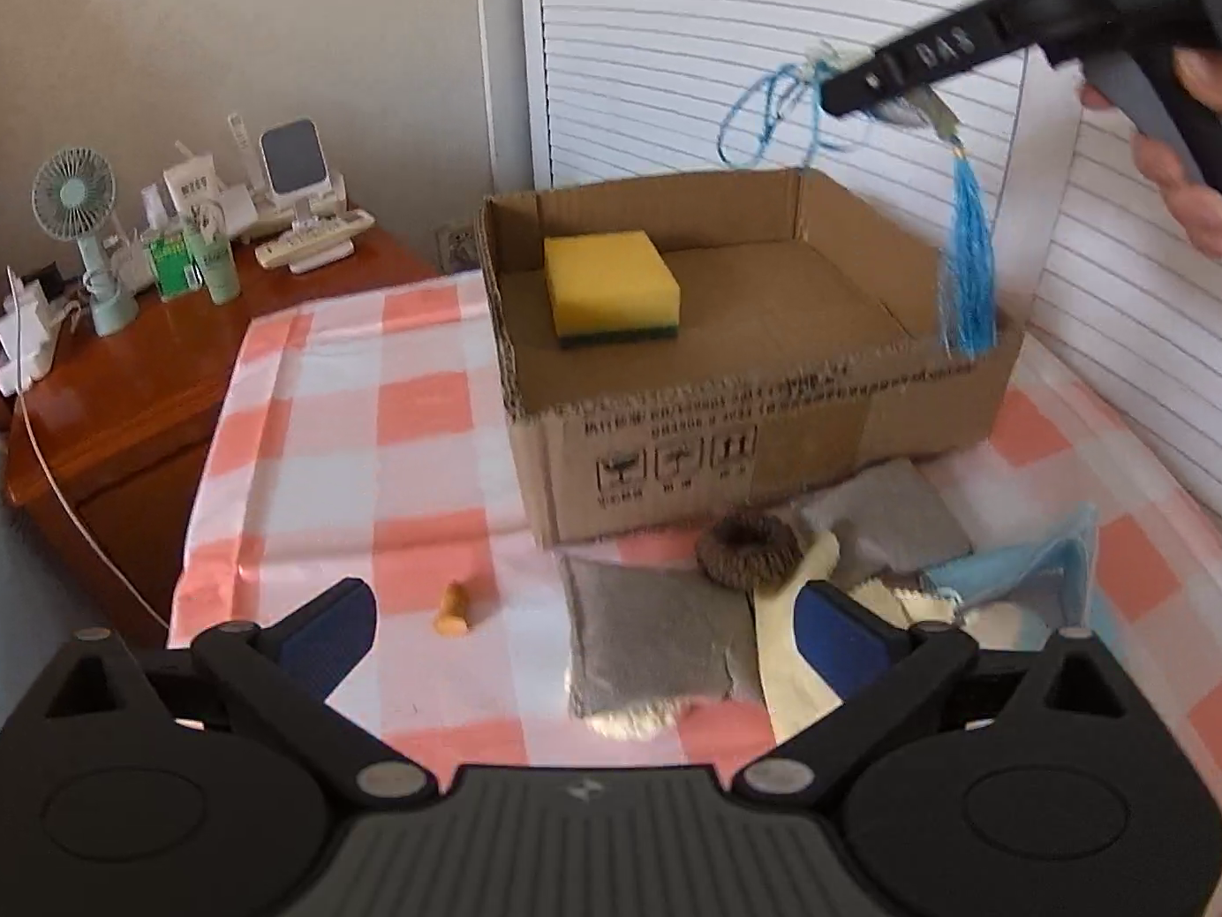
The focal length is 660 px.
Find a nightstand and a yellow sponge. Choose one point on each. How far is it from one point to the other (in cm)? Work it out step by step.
Nightstand: at (143, 367), depth ~ 52.0 cm
Yellow sponge: at (611, 288), depth ~ 35.8 cm
Difference across the image ~ 43.1 cm
Depth difference = 52.0 - 35.8 = 16.2 cm
Distance = sqrt(difference across the image**2 + depth difference**2) = sqrt(43.1**2 + 16.2**2) = 46.0 cm
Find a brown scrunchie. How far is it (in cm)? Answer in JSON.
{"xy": [748, 549], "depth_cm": 25.6}
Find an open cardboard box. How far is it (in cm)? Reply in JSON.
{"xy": [735, 438], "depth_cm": 26.3}
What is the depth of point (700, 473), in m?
0.27
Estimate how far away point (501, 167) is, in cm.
100.9
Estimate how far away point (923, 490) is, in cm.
27.6
